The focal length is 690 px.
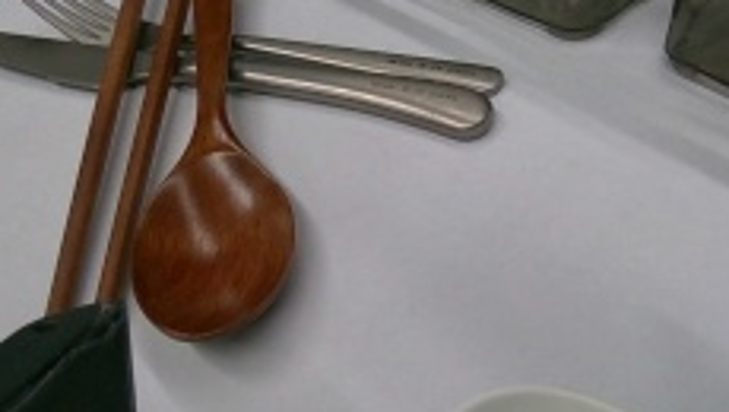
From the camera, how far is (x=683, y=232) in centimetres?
16.7

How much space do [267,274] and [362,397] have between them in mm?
38

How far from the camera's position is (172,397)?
158 millimetres

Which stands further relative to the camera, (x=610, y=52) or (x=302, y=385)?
(x=610, y=52)

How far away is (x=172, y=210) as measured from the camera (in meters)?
0.181

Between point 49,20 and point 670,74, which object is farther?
point 49,20

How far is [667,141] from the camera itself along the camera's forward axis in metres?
0.190

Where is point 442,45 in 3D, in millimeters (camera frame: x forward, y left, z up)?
(239, -26, 54)

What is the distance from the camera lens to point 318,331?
0.164 meters

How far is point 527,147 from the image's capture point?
19.8 centimetres

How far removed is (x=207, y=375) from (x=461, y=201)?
8.0 cm

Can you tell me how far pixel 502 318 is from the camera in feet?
0.520

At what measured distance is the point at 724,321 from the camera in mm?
148

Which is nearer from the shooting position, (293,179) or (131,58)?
(293,179)

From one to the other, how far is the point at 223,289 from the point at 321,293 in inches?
0.97

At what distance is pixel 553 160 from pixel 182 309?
10.6 centimetres

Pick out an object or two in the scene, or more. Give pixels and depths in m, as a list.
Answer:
- metal fork [353, 58]: 0.234 m

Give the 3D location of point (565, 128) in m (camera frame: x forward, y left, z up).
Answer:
(0.200, -0.058, 0.022)
